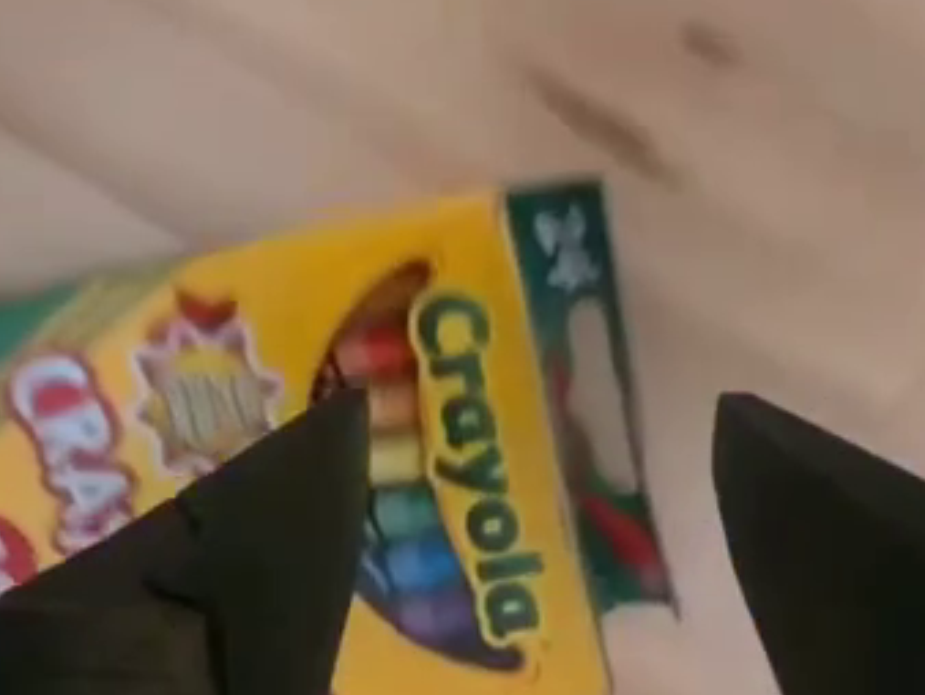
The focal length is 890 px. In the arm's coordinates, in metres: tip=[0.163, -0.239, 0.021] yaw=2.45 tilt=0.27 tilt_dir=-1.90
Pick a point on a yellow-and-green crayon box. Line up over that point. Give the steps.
Yellow-and-green crayon box: pixel (461, 474)
Where the gripper would land: (559, 376)
Error right in the image: about -0.014 m
Error up in the image: about -0.013 m
Image right, in the arm's axes = (cos(yaw), sin(yaw)) = (cos(2.45), sin(2.45)) = (-0.770, 0.638)
Image up, in the arm's axes = (-sin(yaw), cos(yaw)) = (-0.638, -0.770)
Move = error right * image right + error up * image up = -0.014 * (-0.770, 0.638) + (-0.013) * (-0.638, -0.770) = (0.019, 0.001) m
Target = tip + move = (0.163, -0.239) + (0.019, 0.001) = (0.182, -0.238) m
Distance to move = sqrt(0.019^2 + 0.001^2) = 0.019 m
Lined up to begin with (within 0.02 m)? 0.019 < 0.02, so yes
